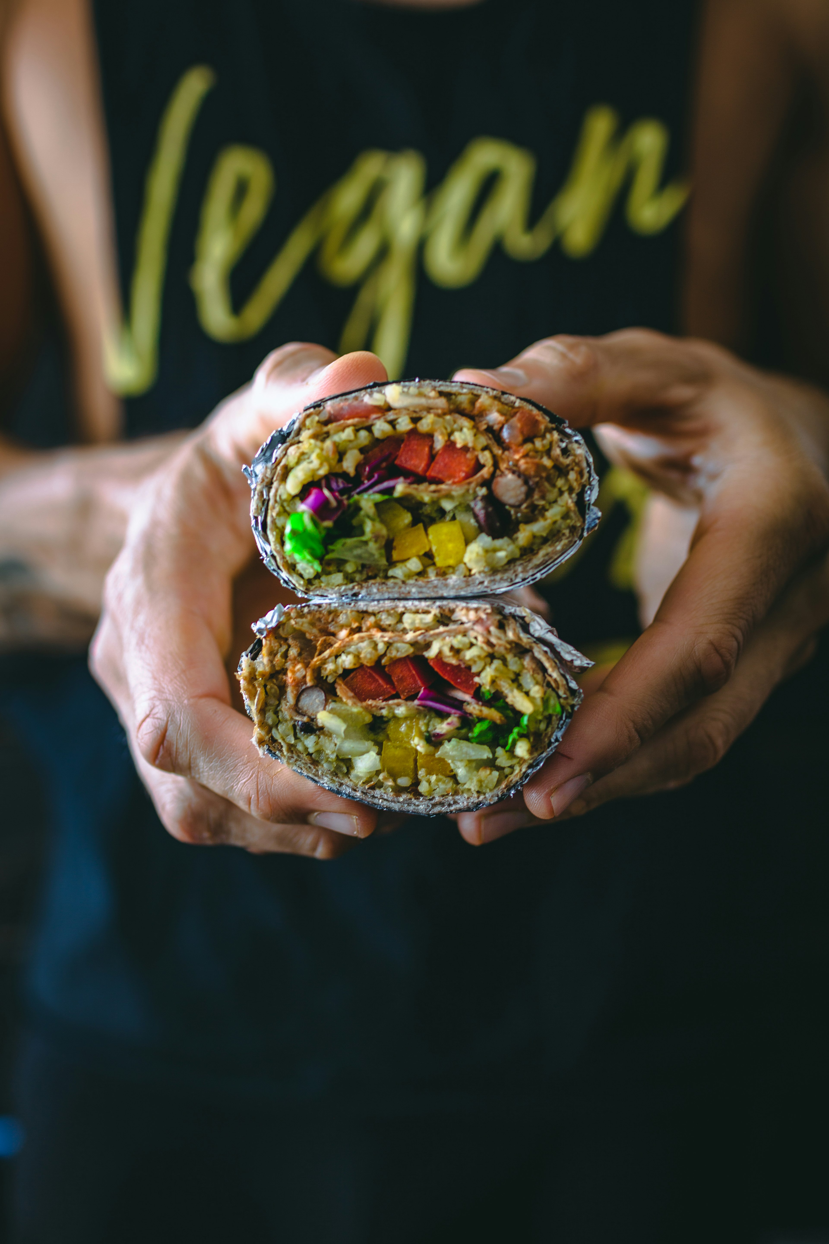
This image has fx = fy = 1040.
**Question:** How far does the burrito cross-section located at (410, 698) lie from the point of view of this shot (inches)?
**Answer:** The burrito cross-section located at (410, 698) appears at a camera distance of 9.0 in.

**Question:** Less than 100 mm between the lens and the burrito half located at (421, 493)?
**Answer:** No

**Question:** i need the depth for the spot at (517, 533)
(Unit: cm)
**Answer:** The spot at (517, 533) sits 22.4 cm from the camera.

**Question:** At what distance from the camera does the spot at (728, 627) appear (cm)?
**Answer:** The distance from the camera to the spot at (728, 627) is 23.9 cm.

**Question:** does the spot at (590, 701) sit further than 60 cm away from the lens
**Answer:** No

